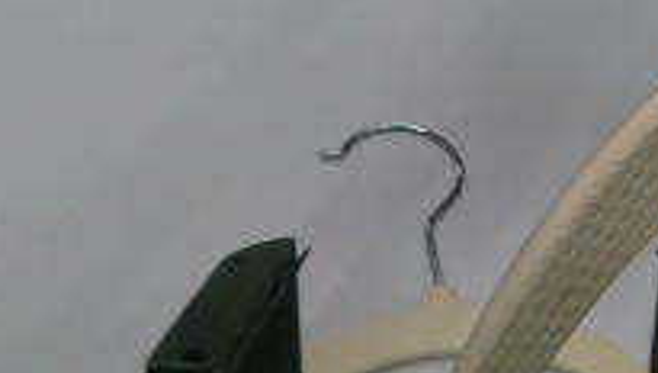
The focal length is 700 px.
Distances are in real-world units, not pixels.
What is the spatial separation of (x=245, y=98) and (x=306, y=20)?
54 millimetres

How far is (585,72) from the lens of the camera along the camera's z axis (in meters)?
0.293

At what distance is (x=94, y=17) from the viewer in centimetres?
32.1

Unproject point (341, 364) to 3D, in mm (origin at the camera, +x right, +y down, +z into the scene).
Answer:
(4, 54, 207)

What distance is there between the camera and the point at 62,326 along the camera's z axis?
0.222 m

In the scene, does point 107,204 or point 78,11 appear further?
point 78,11

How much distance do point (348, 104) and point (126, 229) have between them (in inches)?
3.84

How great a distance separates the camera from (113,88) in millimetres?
291

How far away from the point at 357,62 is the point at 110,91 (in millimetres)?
100

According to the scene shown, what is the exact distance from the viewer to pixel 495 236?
239 mm

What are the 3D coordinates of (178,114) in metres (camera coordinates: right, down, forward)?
(-0.057, -0.027, 0.282)

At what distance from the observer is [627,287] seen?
0.223 m

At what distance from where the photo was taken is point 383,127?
0.274 m

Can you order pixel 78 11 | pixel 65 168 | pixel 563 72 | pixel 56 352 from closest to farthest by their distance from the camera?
pixel 56 352 < pixel 65 168 < pixel 563 72 < pixel 78 11

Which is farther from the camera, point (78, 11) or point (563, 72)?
point (78, 11)

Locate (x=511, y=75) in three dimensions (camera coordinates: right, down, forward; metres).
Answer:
(0.078, -0.046, 0.292)

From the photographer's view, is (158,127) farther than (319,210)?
Yes

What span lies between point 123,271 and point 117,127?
0.067 m

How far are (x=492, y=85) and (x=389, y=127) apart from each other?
0.050 m

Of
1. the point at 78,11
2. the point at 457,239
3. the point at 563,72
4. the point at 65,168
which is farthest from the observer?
the point at 78,11

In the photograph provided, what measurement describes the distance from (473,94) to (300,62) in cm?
7.4

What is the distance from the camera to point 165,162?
0.266 metres

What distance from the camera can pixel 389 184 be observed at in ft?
0.840
